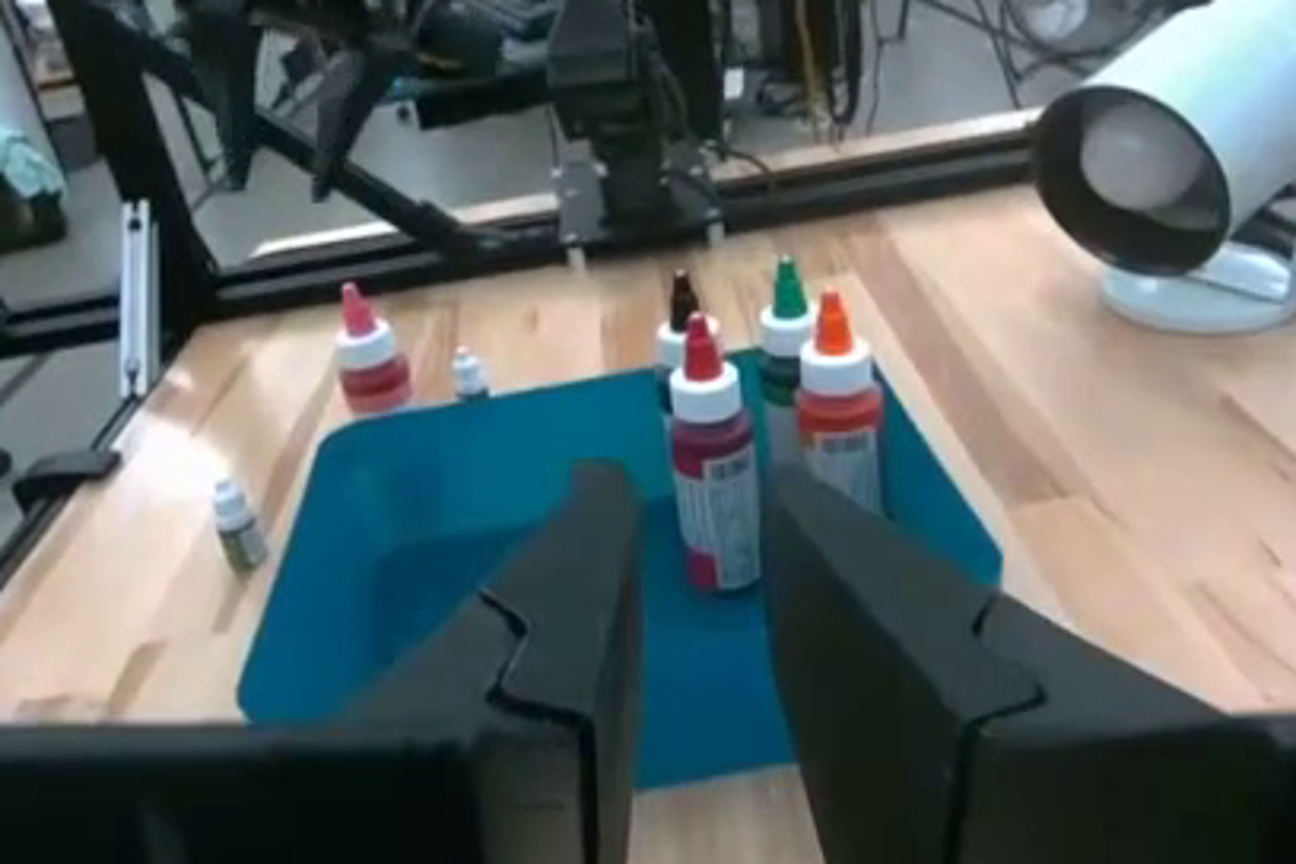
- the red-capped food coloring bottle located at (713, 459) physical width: 32 mm.
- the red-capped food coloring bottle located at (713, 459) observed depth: 403 mm.
